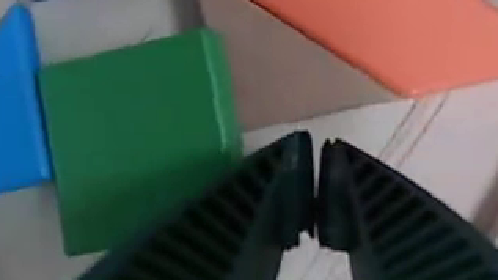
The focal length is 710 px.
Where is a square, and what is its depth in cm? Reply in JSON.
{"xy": [140, 118], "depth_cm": 12.8}
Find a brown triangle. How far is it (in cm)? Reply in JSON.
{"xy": [288, 79], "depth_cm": 13.5}
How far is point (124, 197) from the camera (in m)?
0.126
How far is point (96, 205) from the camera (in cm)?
12.7
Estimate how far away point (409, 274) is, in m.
0.091
